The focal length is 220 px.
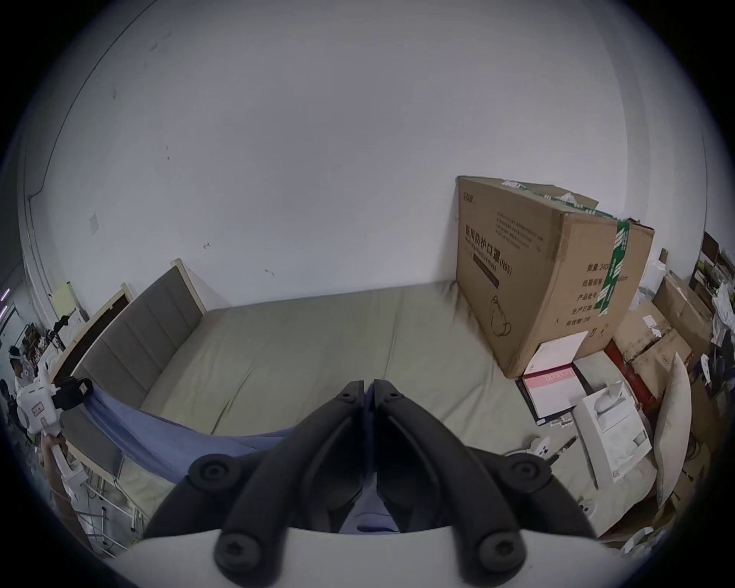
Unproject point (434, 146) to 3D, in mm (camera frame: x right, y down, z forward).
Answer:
(265, -586, 708)

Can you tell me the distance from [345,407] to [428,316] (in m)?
0.787

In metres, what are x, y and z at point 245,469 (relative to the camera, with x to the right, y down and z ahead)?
(-0.037, 0.053, 0.045)

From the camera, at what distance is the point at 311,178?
78.6cm

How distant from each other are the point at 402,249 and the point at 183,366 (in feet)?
3.827

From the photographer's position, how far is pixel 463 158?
0.725 meters

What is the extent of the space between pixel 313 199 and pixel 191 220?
693 mm

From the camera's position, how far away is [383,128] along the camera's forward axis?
677mm

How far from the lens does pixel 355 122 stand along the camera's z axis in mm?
663

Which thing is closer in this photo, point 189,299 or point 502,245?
point 502,245

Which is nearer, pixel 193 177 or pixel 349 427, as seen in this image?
pixel 349 427

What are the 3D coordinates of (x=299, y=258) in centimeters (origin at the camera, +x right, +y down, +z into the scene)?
(-31.7, -16.8, 98.2)

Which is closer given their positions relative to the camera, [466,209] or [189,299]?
[466,209]

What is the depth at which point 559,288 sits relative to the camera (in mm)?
356

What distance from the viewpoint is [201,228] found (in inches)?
34.55

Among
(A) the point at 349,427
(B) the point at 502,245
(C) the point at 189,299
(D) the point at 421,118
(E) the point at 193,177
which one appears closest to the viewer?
(A) the point at 349,427

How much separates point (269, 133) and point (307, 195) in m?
0.324

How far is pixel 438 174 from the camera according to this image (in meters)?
0.773

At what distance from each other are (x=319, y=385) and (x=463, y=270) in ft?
2.456

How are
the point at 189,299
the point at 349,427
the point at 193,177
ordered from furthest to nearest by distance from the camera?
1. the point at 189,299
2. the point at 193,177
3. the point at 349,427

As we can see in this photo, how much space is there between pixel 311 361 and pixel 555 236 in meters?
0.776

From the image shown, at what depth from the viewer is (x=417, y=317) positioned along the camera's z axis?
2.739ft

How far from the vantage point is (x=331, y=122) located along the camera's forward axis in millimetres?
661
